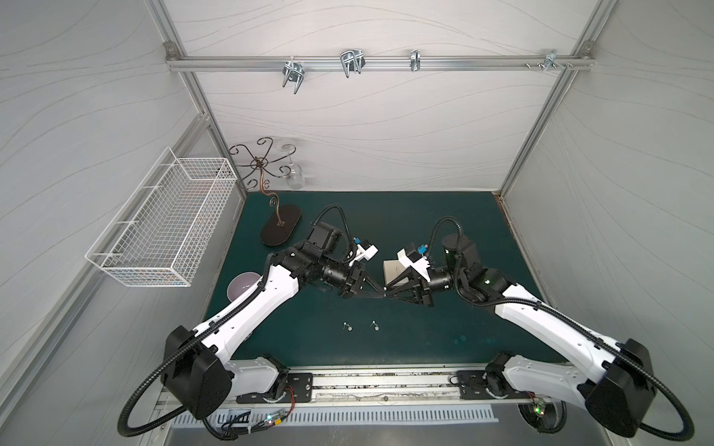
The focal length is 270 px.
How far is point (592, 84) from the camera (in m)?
0.807
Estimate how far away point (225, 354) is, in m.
0.417
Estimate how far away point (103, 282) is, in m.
0.567
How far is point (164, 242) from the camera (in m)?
0.684
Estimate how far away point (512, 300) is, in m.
0.524
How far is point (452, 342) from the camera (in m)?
0.833
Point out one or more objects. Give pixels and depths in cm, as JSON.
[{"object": "white wire basket", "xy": [158, 238], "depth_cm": 69.2}, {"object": "black metal jewelry stand", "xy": [274, 234], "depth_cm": 107.3}, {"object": "aluminium crossbar rail", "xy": [173, 63], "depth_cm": 78.3}, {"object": "clear glass cup", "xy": [295, 177], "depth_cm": 104.1}, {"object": "white vented cable duct", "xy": [223, 417], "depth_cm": 70.9}]
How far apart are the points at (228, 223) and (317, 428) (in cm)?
82.0
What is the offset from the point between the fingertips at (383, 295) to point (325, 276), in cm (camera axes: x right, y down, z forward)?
-13.5, -5.1, -2.8
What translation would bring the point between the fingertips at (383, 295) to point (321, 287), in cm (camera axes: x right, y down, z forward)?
-14.2, -2.8, -4.0
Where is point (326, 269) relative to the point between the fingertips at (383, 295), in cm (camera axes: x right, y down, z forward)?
-13.1, -6.8, -3.0
